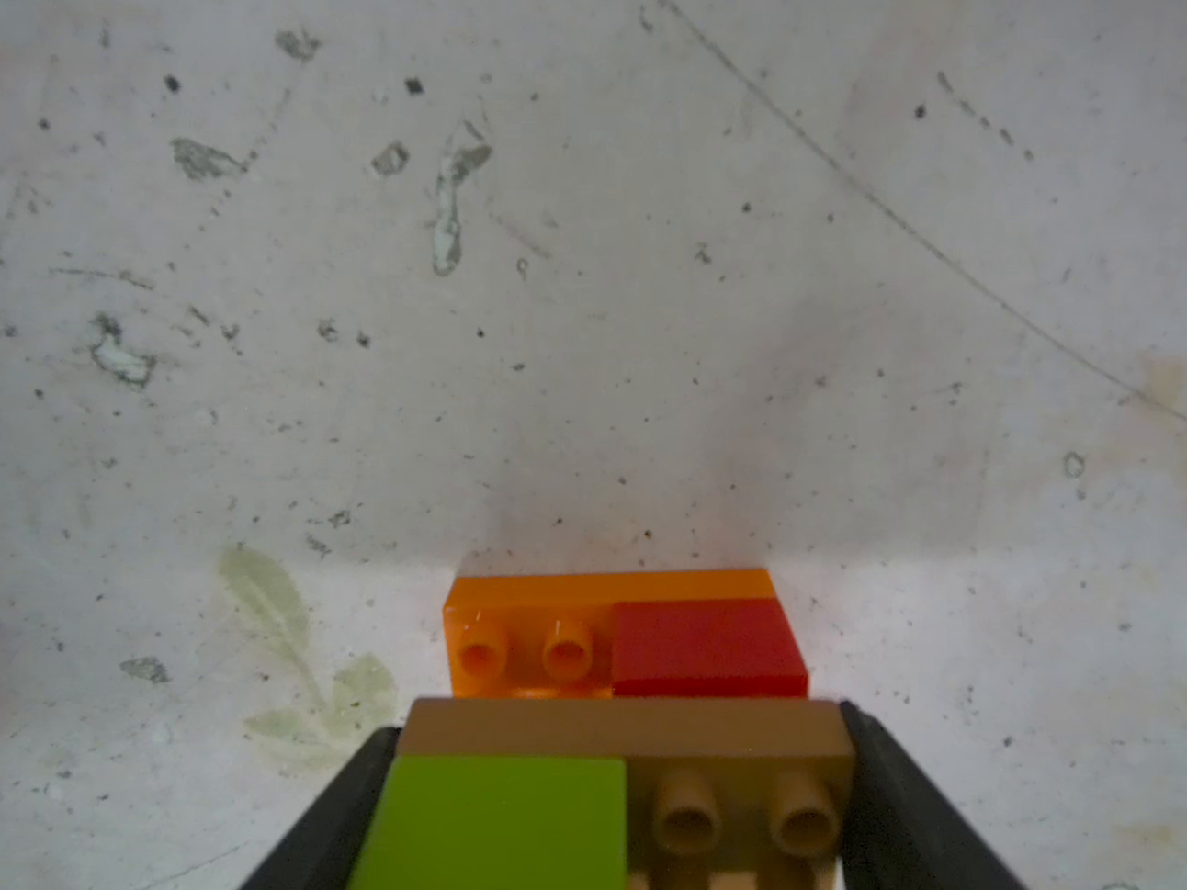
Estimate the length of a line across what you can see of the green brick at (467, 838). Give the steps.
Actual span ≈ 3.1 cm
Endpoints: (366, 837), (624, 842)
Apparent span = √((624 - 366)² + (842 - 837)²) = 258 px
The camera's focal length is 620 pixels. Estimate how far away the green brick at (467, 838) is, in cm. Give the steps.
Depth = focal length × actual span / apparent span = 620 × 3.1 / 258 = 7.4 cm
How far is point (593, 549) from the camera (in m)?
0.124
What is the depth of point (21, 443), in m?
0.117
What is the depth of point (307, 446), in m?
0.117
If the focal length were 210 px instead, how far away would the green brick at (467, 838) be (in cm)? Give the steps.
Depth = focal length × actual span / apparent span = 210 × 3.1 / 258 = 2.5 cm
